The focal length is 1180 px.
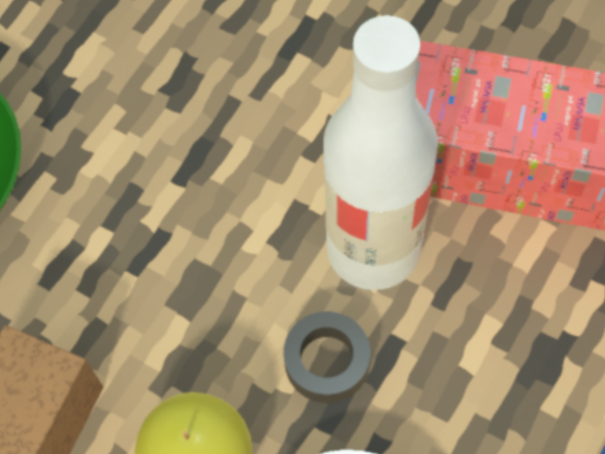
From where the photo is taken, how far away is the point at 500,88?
0.71 metres

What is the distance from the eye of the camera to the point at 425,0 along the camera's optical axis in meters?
0.83

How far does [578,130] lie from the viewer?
27.50 inches

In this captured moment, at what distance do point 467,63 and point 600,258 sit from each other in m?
0.15

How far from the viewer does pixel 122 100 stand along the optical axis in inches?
31.54

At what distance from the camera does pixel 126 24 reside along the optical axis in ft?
2.71

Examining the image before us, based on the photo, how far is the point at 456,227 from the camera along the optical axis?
0.76 metres

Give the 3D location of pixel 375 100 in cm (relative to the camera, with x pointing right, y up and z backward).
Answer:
(3.4, 6.0, -56.0)

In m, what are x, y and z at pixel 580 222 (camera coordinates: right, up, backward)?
(0.175, 0.002, -0.747)

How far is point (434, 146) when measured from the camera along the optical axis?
61.8cm

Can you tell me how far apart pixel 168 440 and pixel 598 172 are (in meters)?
0.29

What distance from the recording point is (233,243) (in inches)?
29.71

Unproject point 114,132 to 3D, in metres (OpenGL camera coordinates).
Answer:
(-0.127, 0.064, -0.791)

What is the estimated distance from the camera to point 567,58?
80.4cm
